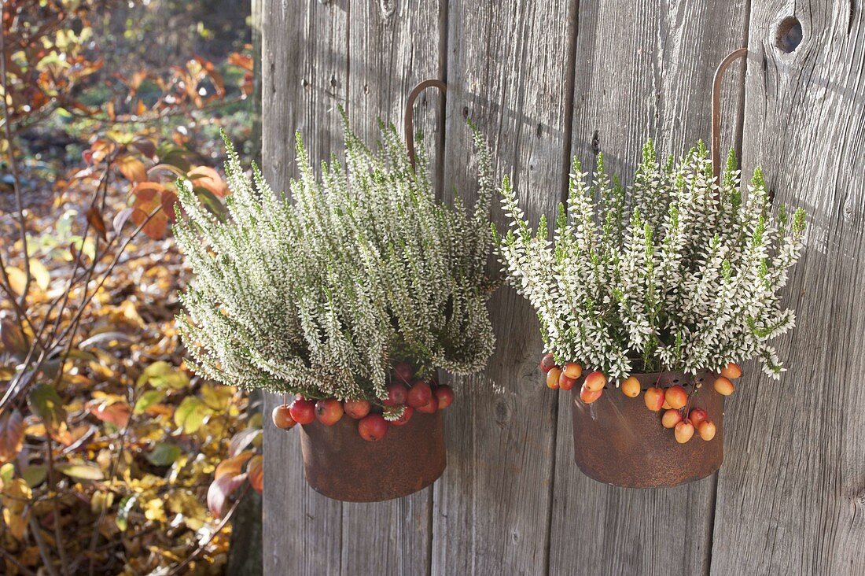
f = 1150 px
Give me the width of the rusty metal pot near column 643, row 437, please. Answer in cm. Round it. I'd estimate 12 cm.
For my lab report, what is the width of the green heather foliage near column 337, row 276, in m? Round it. It's about 0.28 m across.
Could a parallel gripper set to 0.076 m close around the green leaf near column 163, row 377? Yes
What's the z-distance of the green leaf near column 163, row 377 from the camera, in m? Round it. Maybe 1.60 m.
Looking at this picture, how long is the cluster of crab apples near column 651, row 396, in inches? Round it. I'd guess 6 in.
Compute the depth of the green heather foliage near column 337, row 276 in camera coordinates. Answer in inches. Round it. The camera is 41 in from the green heather foliage near column 337, row 276.
